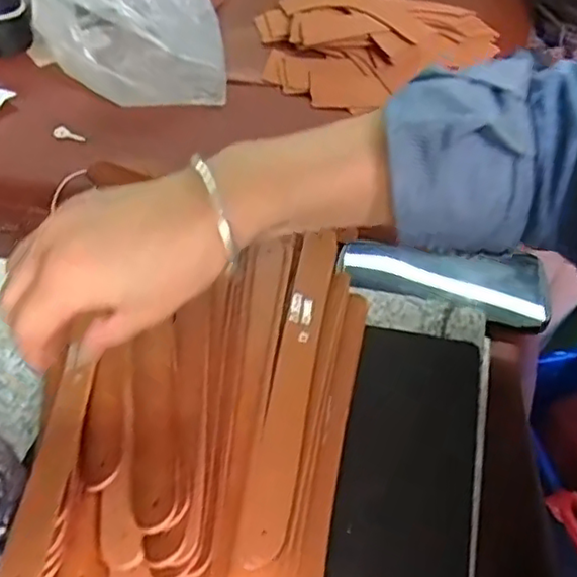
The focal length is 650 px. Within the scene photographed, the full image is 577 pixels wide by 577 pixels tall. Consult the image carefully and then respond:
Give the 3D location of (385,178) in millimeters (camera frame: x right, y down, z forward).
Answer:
(44, -50, 287)

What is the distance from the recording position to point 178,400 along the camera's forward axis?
327 mm

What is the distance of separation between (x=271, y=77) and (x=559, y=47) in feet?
1.48

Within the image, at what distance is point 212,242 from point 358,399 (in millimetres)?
135

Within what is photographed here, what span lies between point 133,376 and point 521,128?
0.23 metres

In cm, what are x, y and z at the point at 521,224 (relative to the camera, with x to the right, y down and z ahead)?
(11.4, -3.1, 30.6)

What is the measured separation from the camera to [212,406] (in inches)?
12.81

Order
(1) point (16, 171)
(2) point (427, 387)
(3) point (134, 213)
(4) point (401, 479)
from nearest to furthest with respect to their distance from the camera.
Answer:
(3) point (134, 213)
(4) point (401, 479)
(2) point (427, 387)
(1) point (16, 171)

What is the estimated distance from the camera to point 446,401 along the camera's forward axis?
364mm

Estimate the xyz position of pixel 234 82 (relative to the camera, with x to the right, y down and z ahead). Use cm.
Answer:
(-6.1, -23.4, 72.7)

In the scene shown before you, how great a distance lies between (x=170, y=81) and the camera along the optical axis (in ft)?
2.49

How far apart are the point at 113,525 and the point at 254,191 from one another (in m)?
0.16

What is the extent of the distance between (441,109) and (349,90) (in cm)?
43.5

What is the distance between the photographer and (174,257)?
0.913 feet

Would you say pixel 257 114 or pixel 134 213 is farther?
pixel 257 114

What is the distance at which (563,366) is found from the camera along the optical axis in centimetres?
76.7

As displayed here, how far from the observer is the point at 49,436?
33.0cm

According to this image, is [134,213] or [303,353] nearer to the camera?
[134,213]

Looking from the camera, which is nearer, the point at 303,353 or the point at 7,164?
the point at 303,353

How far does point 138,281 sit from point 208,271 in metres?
0.03

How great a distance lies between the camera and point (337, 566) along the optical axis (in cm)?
30.3

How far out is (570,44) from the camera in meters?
0.86

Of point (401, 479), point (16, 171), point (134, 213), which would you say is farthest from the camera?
point (16, 171)
